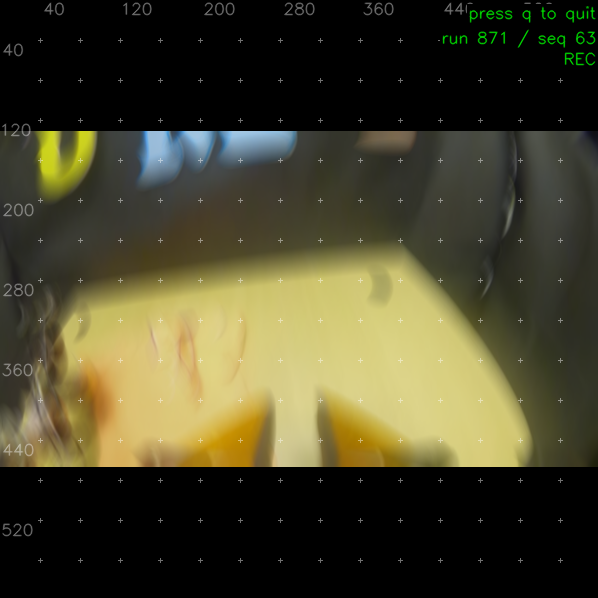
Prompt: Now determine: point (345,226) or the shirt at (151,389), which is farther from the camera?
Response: point (345,226)

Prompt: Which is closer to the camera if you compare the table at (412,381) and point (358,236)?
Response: the table at (412,381)

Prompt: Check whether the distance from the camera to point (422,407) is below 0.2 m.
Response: no

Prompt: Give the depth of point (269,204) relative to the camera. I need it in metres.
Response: 0.507 m

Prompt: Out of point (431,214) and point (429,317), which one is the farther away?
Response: point (431,214)

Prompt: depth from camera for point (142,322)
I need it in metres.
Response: 0.505 m

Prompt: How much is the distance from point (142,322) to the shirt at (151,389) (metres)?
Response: 0.237 m

